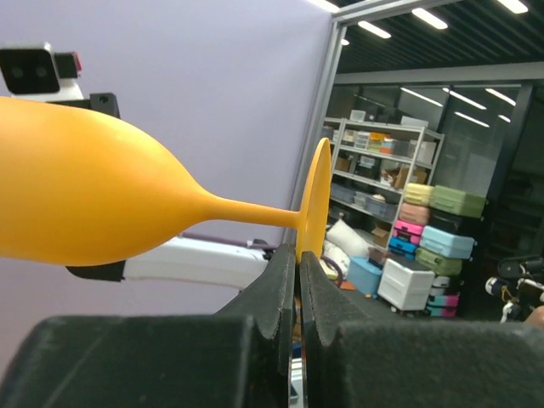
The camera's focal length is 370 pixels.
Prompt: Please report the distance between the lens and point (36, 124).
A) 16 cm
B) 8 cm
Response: A

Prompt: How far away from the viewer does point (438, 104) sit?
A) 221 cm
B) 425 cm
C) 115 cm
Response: B

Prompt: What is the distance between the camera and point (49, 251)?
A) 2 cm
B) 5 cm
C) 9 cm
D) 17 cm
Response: D

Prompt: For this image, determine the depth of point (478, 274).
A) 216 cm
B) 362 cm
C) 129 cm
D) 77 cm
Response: B

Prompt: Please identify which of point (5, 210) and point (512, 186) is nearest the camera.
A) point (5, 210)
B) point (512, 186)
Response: A

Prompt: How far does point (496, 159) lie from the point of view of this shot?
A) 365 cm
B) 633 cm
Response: A

